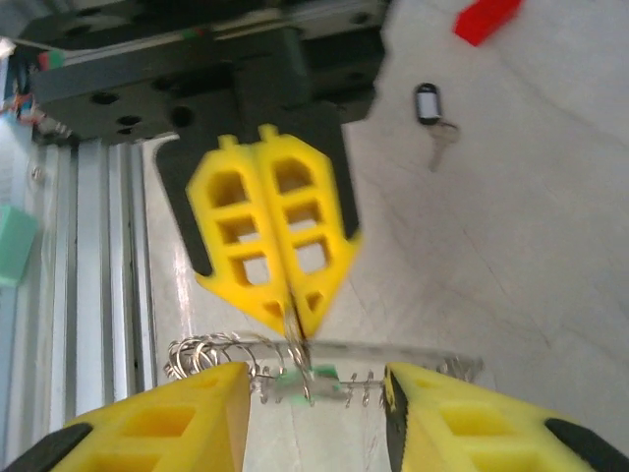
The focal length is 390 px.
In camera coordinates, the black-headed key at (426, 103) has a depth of 14 in.
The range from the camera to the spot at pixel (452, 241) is 12 in.
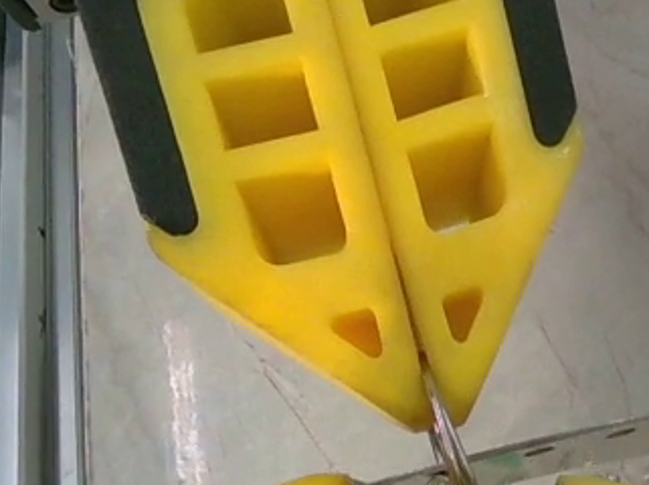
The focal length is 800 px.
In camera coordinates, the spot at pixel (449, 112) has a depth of 4 in.
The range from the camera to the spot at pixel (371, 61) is 3 in.
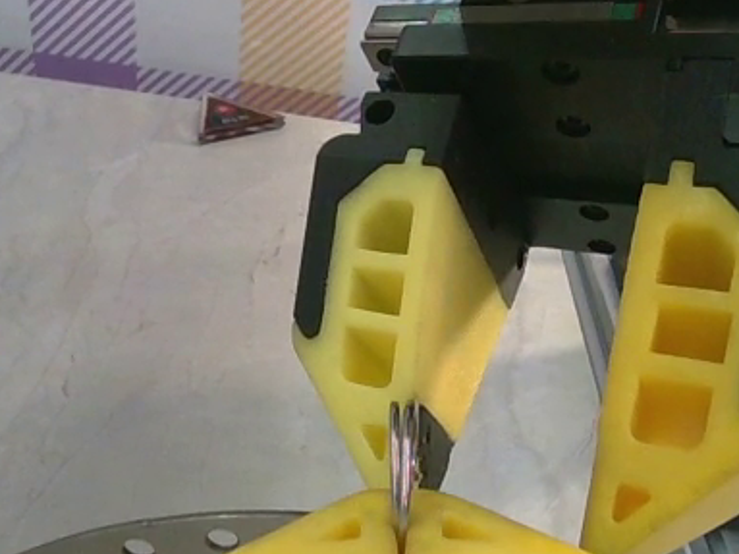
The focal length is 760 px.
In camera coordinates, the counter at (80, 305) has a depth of 15 in.
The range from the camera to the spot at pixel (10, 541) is 11 in.
